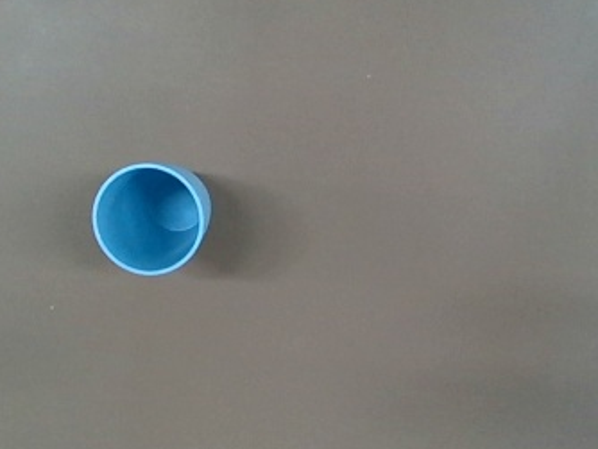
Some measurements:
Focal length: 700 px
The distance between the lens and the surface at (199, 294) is 23.6 inches.
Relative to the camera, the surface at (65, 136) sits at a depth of 22.9 inches.
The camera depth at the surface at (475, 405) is 23.9 inches.
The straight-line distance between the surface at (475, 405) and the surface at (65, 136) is 16.6 inches.
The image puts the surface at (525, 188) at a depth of 22.7 inches.
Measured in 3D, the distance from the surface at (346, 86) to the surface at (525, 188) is 6.7 inches.
